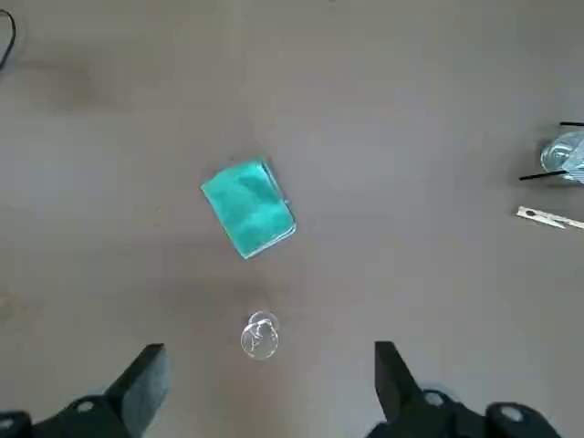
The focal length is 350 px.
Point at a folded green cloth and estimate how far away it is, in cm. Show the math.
Pixel: (249, 208)
Endpoints: (228, 167), (273, 244)
Size in the image = √((273 − 228)² + (244 − 167)²) = 89 px
Real size ≈ 15.1 cm
Depth = focal length × real size / size in the image = 350 × 15.1 / 89 = 59.4 cm
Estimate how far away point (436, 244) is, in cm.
62.1
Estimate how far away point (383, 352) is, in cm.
20.2
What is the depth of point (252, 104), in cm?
60.1
